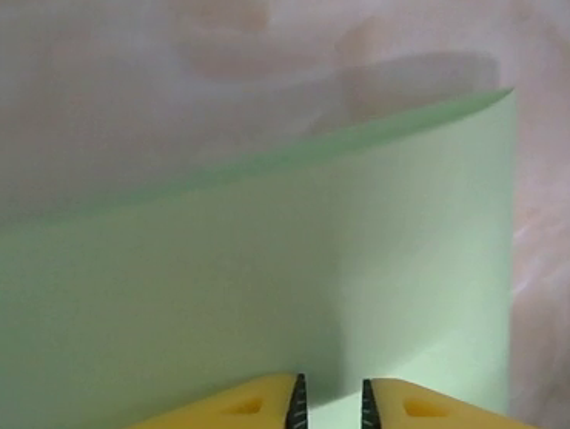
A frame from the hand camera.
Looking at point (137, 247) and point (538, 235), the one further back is point (538, 235).
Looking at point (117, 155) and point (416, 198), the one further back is point (416, 198).
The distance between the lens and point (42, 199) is 0.074 m.
